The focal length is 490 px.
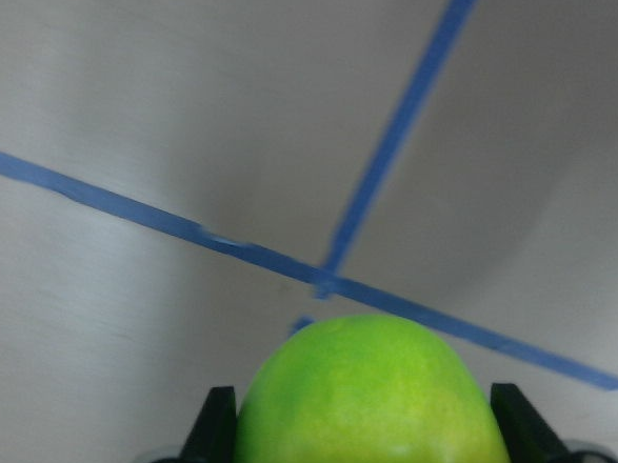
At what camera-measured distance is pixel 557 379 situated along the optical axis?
0.858ft

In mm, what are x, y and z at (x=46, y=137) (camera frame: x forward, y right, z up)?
(207, -110, 40)

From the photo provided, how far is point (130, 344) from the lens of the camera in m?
0.244

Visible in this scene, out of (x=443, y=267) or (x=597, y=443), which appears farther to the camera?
(x=597, y=443)

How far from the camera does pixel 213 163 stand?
214 millimetres

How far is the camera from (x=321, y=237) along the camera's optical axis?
0.228 meters

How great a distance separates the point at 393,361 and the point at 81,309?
161 millimetres

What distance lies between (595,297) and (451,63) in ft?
0.464

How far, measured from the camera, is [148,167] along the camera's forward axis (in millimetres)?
213

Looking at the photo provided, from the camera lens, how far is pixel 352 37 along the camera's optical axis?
197 millimetres

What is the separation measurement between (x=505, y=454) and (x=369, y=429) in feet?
0.123

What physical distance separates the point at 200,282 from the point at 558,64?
0.187 metres

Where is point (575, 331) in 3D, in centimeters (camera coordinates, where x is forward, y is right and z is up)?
(25.1, 13.9, -5.3)

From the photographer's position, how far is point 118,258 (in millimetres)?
228

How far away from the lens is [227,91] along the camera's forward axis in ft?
0.667

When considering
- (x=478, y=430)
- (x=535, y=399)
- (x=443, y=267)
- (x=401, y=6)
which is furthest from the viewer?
(x=535, y=399)

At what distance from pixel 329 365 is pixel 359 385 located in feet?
0.035

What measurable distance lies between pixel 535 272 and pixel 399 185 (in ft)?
0.274

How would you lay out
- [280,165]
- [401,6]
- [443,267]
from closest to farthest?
[401,6] < [280,165] < [443,267]

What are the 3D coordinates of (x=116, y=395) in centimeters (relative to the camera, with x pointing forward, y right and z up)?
(25.4, -9.9, -8.4)

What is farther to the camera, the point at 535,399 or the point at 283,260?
the point at 535,399

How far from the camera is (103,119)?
20.6 centimetres

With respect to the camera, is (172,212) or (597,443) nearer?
(172,212)
